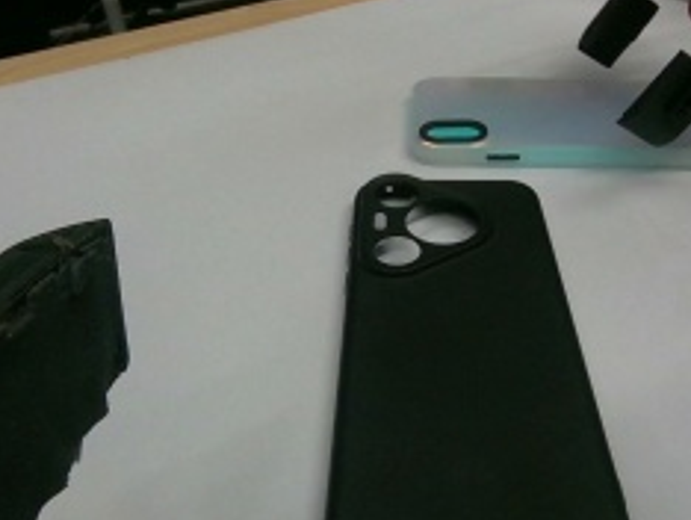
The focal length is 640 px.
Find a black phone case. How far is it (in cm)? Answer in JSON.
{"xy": [476, 488], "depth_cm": 16.8}
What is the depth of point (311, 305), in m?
0.237
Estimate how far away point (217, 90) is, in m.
0.373
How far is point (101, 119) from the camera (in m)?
0.348
